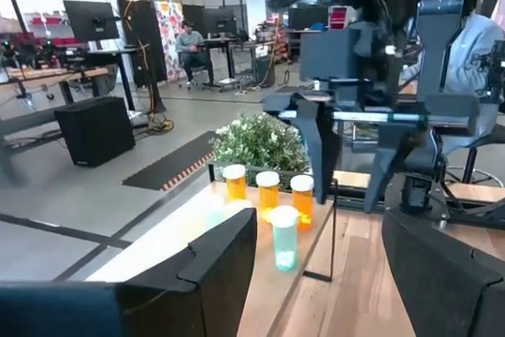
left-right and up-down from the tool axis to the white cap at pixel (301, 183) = 0.3in to the left; 3.0in down
